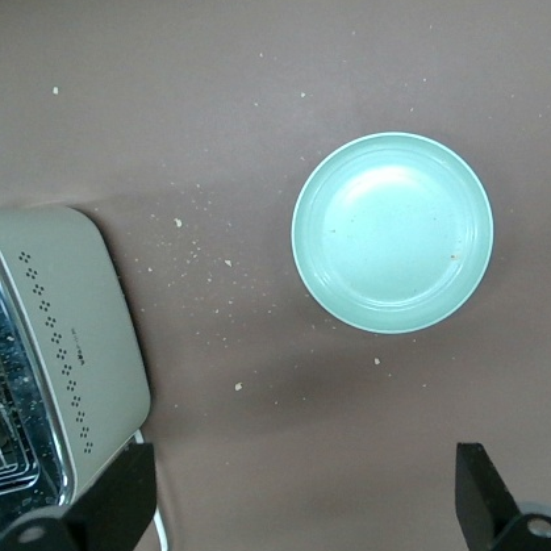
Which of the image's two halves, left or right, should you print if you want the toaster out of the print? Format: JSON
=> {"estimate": "right"}
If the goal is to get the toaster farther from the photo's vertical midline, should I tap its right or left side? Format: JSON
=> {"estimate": "right"}
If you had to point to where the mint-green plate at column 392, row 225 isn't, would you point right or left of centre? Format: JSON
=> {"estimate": "left"}
